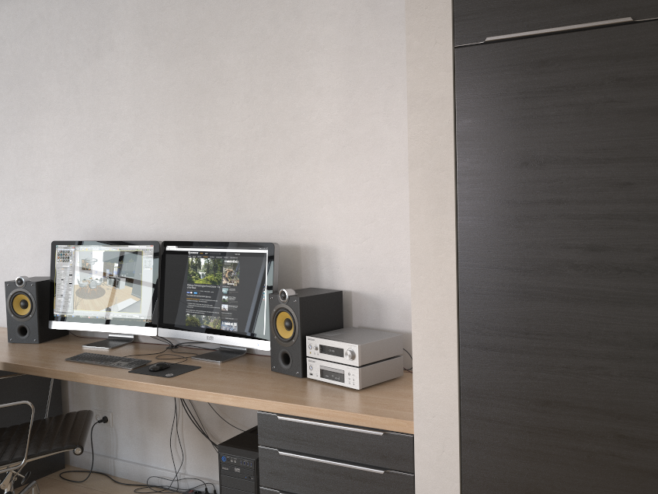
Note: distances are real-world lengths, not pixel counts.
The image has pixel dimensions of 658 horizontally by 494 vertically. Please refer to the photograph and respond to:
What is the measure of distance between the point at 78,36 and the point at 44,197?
913 mm

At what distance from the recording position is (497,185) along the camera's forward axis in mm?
1992

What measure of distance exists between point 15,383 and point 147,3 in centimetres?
207

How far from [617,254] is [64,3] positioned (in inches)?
126

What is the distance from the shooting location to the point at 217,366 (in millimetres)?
3029

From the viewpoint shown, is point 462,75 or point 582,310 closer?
point 582,310

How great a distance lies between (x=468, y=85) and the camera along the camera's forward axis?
6.60ft

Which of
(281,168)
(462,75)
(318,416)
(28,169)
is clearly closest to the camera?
(462,75)

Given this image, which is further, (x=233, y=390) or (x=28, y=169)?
(x=28, y=169)

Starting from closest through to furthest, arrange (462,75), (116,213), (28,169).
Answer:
(462,75) < (116,213) < (28,169)

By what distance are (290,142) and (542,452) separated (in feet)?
5.60

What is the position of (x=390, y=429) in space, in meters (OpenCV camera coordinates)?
(0.20, 0.59, 2.23)

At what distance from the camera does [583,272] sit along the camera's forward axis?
6.19 ft

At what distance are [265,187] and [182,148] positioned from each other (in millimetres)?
531

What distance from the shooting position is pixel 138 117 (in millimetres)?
3520

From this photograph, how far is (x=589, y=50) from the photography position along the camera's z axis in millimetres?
1835

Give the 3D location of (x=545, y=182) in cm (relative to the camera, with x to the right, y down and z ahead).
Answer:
(61, -18, 192)

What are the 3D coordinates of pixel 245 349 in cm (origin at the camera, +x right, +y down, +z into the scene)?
(-39, 48, 323)

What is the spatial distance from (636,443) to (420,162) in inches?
39.3

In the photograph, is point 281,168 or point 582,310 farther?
point 281,168

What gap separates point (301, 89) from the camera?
301 centimetres

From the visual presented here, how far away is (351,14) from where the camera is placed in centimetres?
286

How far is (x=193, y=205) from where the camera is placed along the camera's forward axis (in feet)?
11.1
